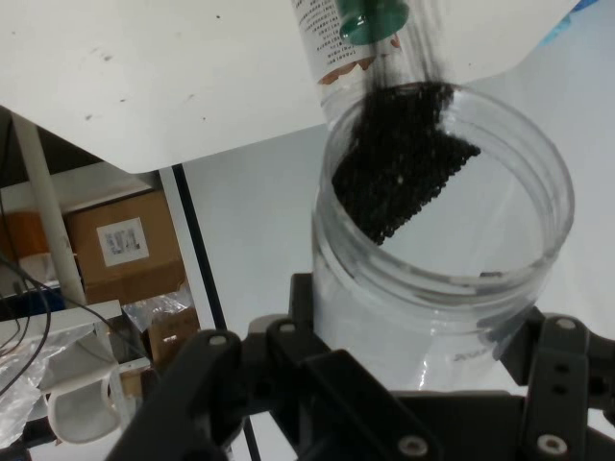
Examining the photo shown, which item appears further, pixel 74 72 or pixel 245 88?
pixel 245 88

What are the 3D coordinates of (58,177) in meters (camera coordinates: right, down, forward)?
(-0.525, -0.111, 1.231)

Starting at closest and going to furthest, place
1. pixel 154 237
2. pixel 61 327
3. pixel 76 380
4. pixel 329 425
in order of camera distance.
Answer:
pixel 329 425, pixel 61 327, pixel 154 237, pixel 76 380

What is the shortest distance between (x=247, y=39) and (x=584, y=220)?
2.435 ft

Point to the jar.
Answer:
(452,288)

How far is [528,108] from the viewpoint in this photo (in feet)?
3.288

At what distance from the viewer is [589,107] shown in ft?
3.225

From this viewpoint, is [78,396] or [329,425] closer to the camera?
[329,425]

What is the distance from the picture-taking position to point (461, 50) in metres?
0.705

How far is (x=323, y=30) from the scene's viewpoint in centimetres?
38.3

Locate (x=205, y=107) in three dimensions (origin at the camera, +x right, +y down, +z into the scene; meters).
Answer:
(-0.115, -0.137, 0.650)

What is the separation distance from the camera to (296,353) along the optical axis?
12.9cm

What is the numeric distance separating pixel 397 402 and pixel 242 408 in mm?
47

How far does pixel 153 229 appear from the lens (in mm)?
1328

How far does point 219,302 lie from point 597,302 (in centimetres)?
66.8

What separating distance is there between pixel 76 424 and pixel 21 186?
4.915ft

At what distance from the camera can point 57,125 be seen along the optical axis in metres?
0.581

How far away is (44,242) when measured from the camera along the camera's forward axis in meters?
1.209
